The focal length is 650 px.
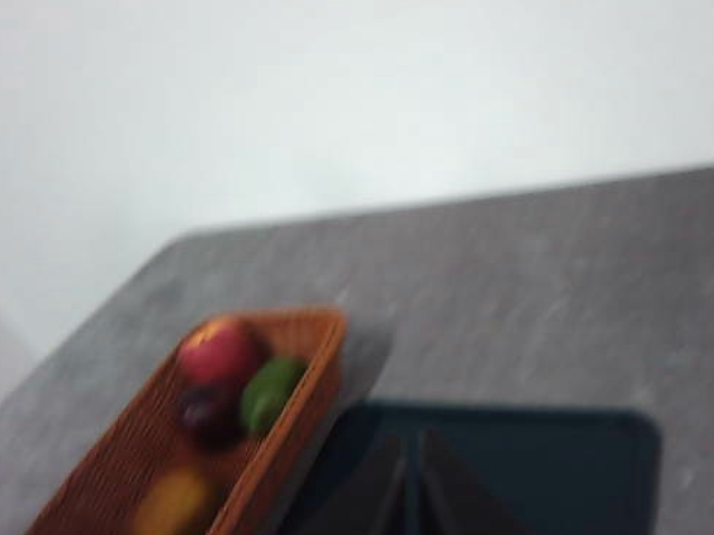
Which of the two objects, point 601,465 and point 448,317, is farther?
point 448,317

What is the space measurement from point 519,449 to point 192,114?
68.8 centimetres

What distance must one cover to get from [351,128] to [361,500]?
2.651ft

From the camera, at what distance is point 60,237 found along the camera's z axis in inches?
48.33

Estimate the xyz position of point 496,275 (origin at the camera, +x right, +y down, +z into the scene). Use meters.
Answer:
(0.148, 0.008, 0.686)

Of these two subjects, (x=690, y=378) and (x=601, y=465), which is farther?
(x=690, y=378)

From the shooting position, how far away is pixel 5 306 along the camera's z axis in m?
1.444

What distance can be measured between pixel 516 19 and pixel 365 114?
226 millimetres

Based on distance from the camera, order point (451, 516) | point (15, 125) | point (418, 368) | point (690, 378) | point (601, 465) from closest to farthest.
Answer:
point (451, 516)
point (601, 465)
point (690, 378)
point (418, 368)
point (15, 125)

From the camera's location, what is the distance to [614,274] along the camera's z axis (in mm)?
613

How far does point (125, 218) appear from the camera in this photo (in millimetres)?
1138

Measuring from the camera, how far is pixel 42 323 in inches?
56.45

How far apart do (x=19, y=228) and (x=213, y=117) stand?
53.2 cm

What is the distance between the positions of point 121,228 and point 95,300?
22.8 cm

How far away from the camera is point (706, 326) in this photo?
1.696 ft

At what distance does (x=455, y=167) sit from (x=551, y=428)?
0.439 meters

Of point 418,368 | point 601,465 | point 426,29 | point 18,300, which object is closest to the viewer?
point 601,465

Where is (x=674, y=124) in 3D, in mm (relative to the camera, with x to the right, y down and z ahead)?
(347, -157, 704)

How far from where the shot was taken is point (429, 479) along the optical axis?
0.324 feet

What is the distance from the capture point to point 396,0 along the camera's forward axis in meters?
0.748

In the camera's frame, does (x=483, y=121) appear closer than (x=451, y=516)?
No

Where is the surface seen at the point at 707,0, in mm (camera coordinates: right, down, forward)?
(338, -258, 623)

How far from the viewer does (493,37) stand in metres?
0.729
